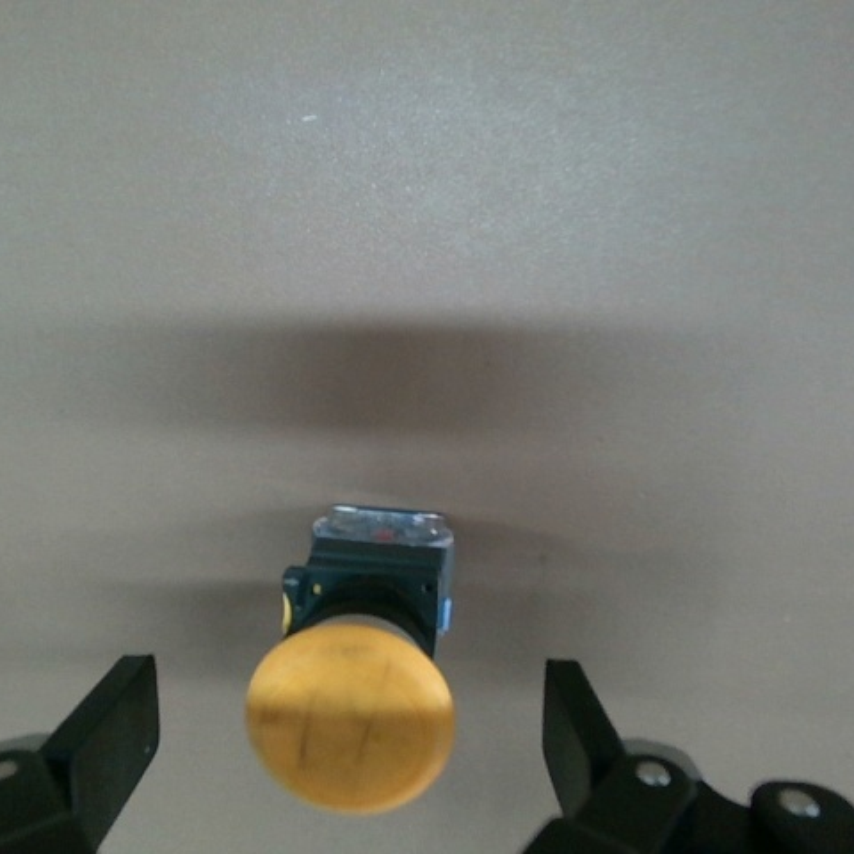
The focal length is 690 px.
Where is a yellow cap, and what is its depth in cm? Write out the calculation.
Pixel: (349, 712)
Endpoints: (246, 717), (452, 717)
Span in the image = 452 − 246 = 206 px
True span ≈ 3.7 cm
Distance = focal length × true span / span in the image = 690 × 3.7 / 206 = 12.4 cm
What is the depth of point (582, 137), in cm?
17.1
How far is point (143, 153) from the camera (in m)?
0.176
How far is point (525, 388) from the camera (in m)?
0.185
